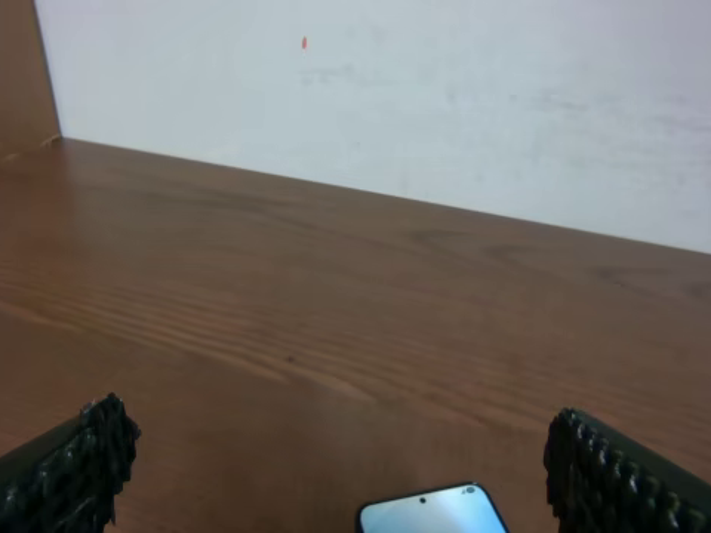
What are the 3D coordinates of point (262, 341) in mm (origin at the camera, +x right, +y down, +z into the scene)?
(-69, 56, 357)

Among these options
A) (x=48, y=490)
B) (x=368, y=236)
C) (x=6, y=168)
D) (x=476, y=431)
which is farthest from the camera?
(x=6, y=168)

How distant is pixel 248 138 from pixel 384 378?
402mm

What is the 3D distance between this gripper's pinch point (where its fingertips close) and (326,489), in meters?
0.189

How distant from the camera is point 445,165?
589 millimetres

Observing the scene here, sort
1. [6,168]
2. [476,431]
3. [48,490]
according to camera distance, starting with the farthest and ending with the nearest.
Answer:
[6,168] → [476,431] → [48,490]

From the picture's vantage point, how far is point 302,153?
2.011 ft

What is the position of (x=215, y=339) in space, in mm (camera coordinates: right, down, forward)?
(-104, 54, 352)

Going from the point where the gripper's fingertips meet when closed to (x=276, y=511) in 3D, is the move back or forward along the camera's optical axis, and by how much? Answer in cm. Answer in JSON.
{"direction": "forward", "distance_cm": 15.3}

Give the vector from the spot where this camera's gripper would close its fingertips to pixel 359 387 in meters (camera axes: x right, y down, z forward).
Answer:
(0.006, 0.049, 0.236)

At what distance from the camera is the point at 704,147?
529 mm

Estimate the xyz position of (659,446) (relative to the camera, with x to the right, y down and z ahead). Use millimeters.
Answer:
(199, 118, 318)

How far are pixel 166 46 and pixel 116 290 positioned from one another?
0.349 meters

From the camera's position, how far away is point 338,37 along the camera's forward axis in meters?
0.540

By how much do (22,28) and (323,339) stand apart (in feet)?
1.841

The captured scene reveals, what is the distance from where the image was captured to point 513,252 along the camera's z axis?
1.728ft

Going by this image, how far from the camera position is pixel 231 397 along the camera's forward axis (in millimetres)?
308

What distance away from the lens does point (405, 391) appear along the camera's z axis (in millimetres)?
332

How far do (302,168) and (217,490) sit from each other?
445 mm

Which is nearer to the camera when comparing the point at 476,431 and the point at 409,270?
the point at 476,431

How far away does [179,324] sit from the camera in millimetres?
362

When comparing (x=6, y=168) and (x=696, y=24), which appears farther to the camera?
(x=6, y=168)

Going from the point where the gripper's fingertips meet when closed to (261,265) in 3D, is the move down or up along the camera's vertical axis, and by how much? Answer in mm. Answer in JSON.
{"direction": "up", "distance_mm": 34}

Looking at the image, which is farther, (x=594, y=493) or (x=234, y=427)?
(x=234, y=427)

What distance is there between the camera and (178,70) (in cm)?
59.0

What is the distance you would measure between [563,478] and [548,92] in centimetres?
51.9

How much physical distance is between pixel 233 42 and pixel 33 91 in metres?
0.279
